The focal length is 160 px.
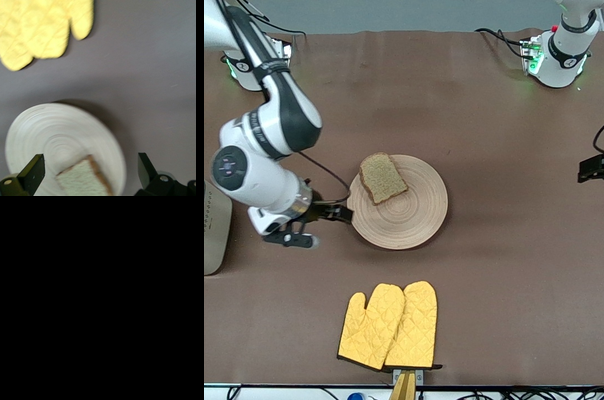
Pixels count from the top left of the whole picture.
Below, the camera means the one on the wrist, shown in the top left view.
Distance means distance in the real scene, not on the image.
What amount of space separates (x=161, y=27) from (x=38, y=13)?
248mm

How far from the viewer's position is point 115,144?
1.083ft

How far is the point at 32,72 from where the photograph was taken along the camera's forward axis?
0.39 m

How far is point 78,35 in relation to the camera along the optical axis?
0.33m

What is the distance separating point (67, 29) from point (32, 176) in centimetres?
28.8

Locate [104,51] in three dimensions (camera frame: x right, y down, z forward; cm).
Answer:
(1.3, -9.7, 33.0)

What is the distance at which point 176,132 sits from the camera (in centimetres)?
32.5

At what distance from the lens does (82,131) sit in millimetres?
357

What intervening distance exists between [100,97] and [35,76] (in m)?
0.17

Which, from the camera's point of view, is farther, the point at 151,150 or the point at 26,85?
the point at 26,85

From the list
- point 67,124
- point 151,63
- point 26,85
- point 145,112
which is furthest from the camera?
point 26,85

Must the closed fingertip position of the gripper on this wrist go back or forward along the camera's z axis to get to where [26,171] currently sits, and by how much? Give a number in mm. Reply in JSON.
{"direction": "back", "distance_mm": 46}

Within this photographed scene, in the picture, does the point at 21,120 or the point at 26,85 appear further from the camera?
the point at 26,85

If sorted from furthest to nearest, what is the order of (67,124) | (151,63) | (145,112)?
(67,124) → (145,112) → (151,63)

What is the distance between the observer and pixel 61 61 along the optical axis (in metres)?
0.36

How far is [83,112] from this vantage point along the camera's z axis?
334 mm

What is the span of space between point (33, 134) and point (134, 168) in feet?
0.85

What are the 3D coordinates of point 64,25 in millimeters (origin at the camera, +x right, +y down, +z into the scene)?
(-68, -150, 326)

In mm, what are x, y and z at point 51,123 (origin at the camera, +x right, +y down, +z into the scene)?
(-108, 59, 371)

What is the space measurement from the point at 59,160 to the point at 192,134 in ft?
1.04

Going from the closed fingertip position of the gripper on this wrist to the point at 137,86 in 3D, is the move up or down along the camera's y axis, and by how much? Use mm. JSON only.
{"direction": "up", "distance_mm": 84}

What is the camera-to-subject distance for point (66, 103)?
38.2 centimetres

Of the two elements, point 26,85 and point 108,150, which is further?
point 26,85

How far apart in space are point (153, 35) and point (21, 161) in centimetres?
42.9

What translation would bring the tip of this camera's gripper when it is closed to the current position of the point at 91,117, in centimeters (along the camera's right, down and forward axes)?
(-0.6, -1.9, 16.8)

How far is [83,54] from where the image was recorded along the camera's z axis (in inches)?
13.53

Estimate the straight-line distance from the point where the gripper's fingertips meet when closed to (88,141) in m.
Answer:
0.20
